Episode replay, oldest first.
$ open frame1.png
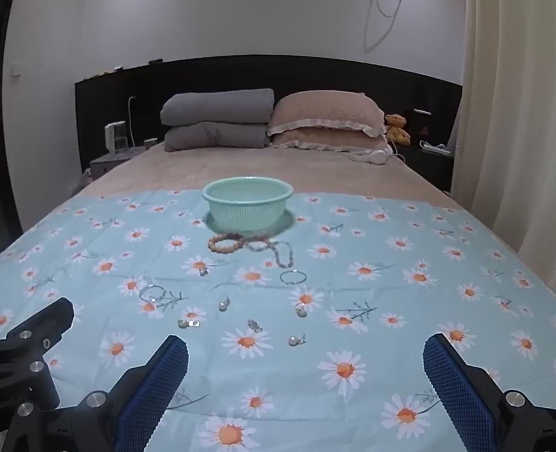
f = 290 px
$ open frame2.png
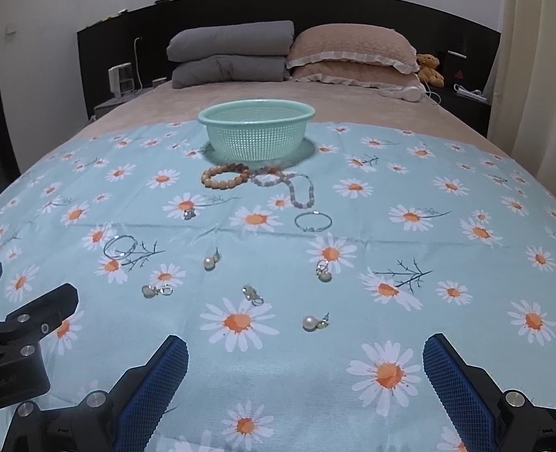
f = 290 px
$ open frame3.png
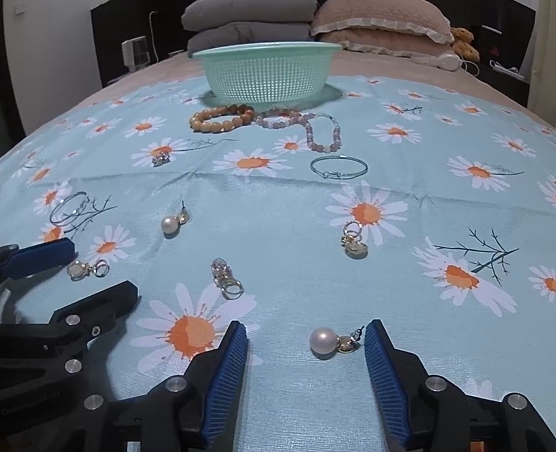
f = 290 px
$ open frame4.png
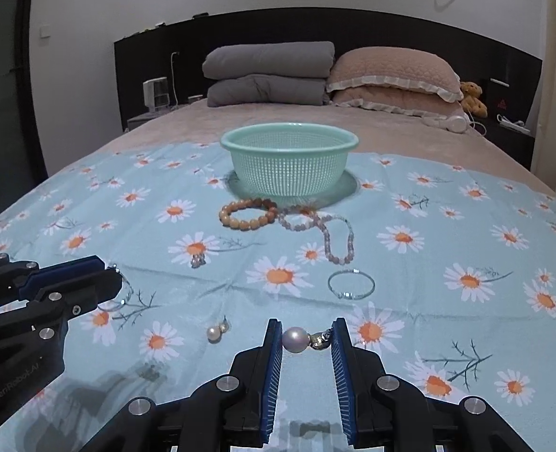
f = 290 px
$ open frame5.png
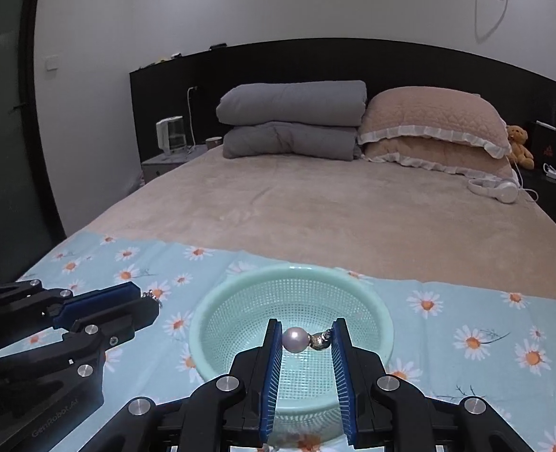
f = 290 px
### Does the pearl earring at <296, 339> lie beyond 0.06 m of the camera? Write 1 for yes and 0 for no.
1

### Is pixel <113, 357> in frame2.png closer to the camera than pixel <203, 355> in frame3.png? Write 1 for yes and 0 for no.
0

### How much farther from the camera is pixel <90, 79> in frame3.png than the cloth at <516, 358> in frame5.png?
1.45 m

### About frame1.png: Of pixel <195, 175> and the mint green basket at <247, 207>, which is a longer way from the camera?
pixel <195, 175>

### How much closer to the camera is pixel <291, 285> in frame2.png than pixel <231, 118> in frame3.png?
0.06 m

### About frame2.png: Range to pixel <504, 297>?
about 0.24 m

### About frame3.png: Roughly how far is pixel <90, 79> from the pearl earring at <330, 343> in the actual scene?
about 2.51 m

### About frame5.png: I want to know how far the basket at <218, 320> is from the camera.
about 0.32 m

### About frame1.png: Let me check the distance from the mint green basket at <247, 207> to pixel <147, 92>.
about 1.84 m

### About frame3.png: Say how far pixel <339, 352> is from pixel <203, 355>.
about 0.06 m

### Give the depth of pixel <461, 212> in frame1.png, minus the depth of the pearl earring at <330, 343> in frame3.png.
0.76 m

